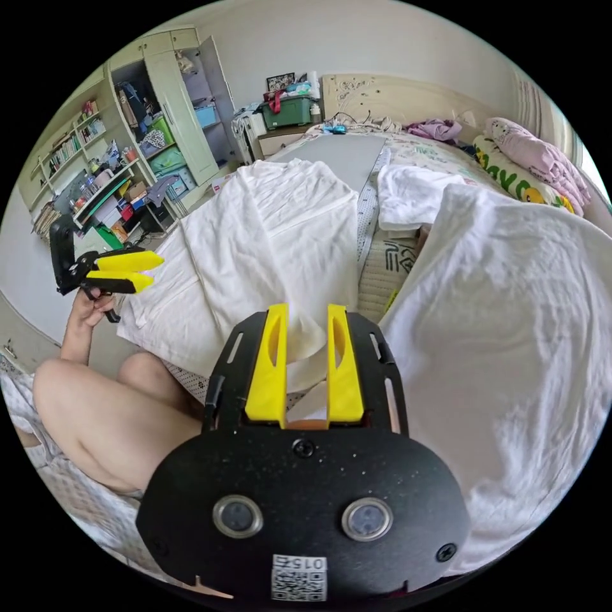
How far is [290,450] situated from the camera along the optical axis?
0.04m

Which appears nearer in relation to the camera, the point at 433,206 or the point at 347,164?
the point at 433,206

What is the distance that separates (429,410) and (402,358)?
4.3 centimetres

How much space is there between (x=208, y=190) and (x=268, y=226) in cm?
214.0

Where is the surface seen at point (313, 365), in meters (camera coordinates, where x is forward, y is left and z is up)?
(0.192, -0.007, -0.062)

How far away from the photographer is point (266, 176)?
48.6cm

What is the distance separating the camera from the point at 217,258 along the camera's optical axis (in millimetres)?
295

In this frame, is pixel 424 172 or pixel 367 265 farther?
pixel 424 172

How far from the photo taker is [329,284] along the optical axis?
0.24 metres

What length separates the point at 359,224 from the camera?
307mm

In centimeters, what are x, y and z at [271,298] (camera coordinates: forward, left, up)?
(24.6, 4.9, 1.6)

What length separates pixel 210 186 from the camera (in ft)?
5.49

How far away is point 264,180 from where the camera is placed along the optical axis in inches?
18.56

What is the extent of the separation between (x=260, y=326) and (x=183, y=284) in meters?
0.29

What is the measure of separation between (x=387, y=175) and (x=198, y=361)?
576mm

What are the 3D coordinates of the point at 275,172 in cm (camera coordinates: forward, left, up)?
(49.6, 10.5, 45.9)

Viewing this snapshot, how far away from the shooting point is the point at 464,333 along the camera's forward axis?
0.09 meters

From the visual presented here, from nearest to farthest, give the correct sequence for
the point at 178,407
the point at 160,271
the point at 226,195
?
the point at 178,407 → the point at 160,271 → the point at 226,195

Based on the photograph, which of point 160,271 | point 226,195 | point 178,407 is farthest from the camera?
point 226,195

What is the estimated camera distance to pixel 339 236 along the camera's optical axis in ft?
0.93

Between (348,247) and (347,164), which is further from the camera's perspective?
(347,164)

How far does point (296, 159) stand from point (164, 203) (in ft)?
5.38

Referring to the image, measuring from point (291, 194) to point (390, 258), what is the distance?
11.51 inches
